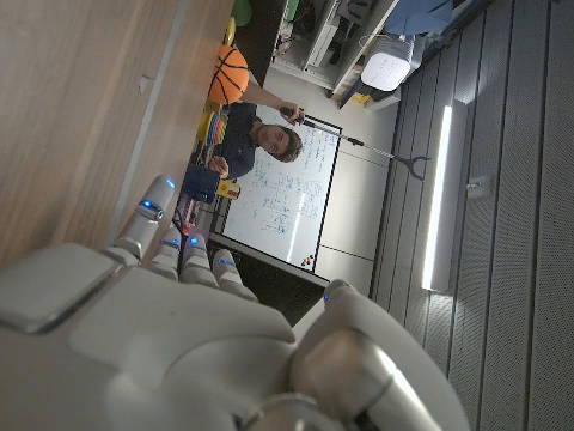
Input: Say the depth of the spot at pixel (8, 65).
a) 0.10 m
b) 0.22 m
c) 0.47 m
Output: a
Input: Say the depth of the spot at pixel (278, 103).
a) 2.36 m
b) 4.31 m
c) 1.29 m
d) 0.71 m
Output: c
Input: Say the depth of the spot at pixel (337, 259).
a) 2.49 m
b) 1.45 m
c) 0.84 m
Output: a
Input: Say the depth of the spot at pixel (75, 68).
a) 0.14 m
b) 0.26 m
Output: a
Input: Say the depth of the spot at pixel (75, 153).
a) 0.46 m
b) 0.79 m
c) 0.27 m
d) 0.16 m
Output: d
